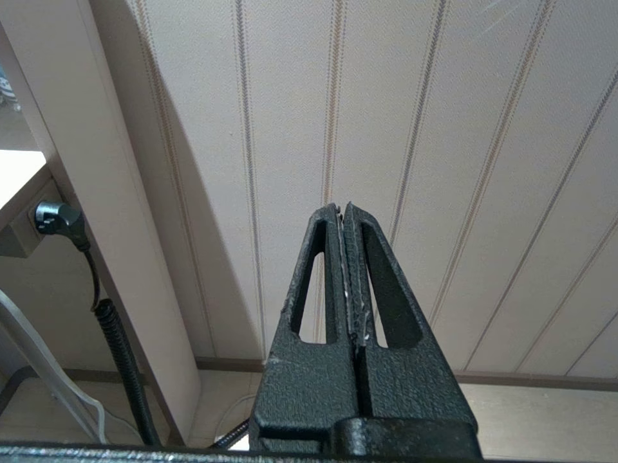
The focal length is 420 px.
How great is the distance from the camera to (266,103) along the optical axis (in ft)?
1.940

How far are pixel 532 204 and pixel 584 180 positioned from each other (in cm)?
8.2

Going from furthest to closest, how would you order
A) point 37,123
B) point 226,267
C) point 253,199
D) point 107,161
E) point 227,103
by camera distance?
point 226,267
point 253,199
point 227,103
point 107,161
point 37,123

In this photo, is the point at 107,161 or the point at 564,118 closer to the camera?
the point at 107,161

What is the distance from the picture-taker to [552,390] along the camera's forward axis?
1011 mm

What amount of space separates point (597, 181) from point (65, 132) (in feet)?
2.485

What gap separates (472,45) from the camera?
53.5 centimetres

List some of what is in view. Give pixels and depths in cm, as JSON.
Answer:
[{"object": "black plug", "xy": [55, 219], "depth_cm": 40.8}]

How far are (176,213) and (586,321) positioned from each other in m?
0.868

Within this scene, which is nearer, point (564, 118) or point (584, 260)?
point (564, 118)

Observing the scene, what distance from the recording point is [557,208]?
0.694 metres

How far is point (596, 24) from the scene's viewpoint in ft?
1.700

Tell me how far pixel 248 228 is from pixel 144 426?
36.6 cm

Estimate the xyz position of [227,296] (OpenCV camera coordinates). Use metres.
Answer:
(-0.172, 0.137, 0.867)

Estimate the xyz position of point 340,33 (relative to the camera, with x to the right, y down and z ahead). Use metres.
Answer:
(0.040, -0.254, 0.528)

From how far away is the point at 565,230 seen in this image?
0.723 m

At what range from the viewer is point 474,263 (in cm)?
77.7

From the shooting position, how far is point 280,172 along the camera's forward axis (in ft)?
2.181
